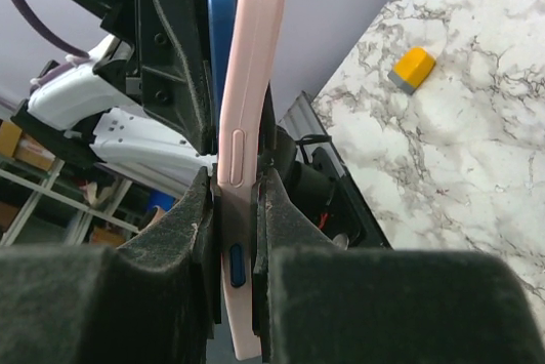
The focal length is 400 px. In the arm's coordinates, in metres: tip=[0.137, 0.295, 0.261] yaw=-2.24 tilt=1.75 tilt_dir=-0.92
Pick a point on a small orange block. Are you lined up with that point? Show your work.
Small orange block: at (411, 68)
Going straight down, the gripper lands: below the picture
Error right in the picture ≈ 0.023 m
Error up in the picture ≈ 0.332 m
Picture right, in the arm's axes = (cos(yaw), sin(yaw)) = (cos(-2.24), sin(-2.24)) = (-0.620, -0.784)
Picture up, in the arm's axes = (-sin(yaw), cos(yaw)) = (0.784, -0.620)
Move = error right × picture right + error up × picture up = 0.023 × (-0.620, -0.784) + 0.332 × (0.784, -0.620) = (0.246, -0.224) m
New position = tip + move = (0.137, 0.295) + (0.246, -0.224) = (0.383, 0.071) m
Length of the move = √(0.246² + (-0.224)²) = 0.333 m
Lined up (within 0.02 m)? 0.333 ≥ 0.02, so no
